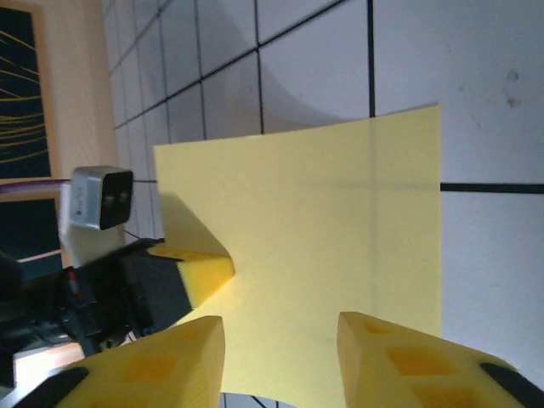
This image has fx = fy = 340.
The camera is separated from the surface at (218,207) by 25 cm.
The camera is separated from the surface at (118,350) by 7 cm.
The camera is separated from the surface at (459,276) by 15 cm.
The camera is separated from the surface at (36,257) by 65 cm.
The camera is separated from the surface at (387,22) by 16 cm.
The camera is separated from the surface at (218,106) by 30 cm.
